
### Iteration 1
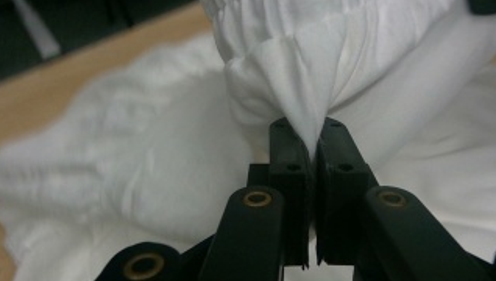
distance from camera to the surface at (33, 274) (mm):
228

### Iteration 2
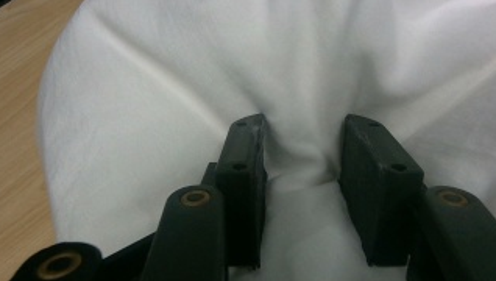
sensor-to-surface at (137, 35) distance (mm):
100
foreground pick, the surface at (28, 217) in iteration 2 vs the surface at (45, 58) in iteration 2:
surface at (28, 217) in iteration 2
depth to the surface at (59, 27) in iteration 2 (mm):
251
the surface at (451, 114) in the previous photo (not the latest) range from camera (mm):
287
